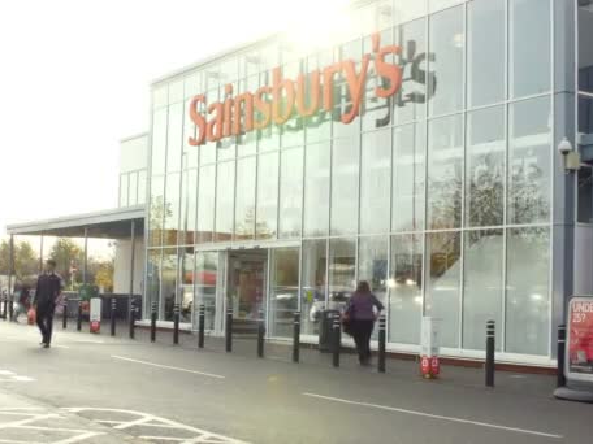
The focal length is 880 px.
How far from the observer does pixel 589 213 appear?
17.9 meters

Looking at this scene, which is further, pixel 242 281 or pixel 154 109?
pixel 154 109

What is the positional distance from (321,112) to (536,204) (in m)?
7.94

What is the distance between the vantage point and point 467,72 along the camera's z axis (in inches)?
790

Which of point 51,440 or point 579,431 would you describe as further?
point 579,431

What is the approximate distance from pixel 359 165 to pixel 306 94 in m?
3.14

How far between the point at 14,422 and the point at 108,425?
0.91m

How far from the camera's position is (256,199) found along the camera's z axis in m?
27.0

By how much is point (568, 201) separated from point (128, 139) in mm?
35518

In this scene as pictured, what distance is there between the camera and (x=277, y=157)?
26.2 meters

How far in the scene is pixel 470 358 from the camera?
747 inches

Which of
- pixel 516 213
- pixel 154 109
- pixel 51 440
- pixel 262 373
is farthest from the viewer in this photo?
pixel 154 109

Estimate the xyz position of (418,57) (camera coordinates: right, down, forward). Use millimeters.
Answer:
(2948, -3989, 21391)

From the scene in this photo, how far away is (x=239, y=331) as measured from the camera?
2755cm

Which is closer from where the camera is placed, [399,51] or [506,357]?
[506,357]

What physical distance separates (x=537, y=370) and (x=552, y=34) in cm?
686

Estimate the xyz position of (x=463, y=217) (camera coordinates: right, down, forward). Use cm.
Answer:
(373, -10, 1973)

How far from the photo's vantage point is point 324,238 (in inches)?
943

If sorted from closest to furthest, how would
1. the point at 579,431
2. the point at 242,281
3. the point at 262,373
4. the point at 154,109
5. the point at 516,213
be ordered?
the point at 579,431 → the point at 262,373 → the point at 516,213 → the point at 242,281 → the point at 154,109

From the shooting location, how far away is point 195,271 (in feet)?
97.7

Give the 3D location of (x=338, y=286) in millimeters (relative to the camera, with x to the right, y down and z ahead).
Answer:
(1119, 1706, 23357)

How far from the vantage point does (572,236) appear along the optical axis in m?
17.6

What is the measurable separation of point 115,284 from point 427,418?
41.0m
